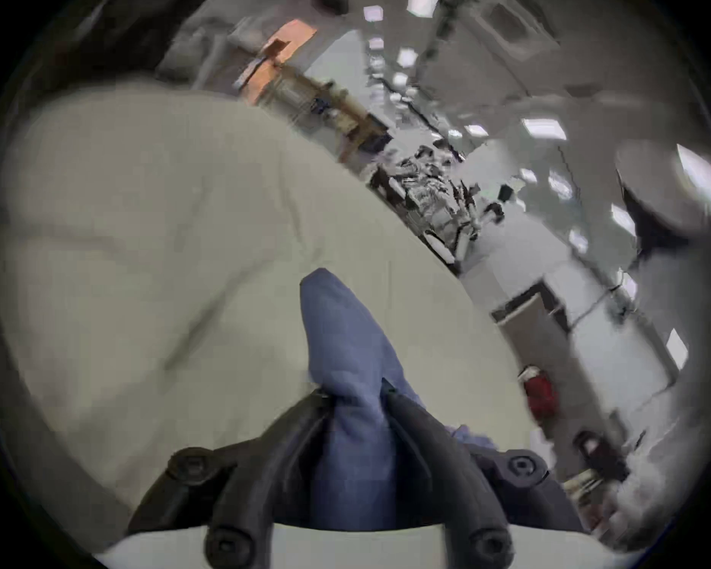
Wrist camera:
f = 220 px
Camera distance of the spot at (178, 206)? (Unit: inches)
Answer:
7.7 in.
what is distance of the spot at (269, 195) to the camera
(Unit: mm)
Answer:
350 mm.
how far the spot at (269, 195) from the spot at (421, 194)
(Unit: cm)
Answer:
496.2 cm.
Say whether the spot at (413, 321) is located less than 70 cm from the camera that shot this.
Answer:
Yes.
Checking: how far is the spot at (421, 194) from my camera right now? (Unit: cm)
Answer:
459.5 cm.
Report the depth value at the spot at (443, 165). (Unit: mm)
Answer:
4209 mm.
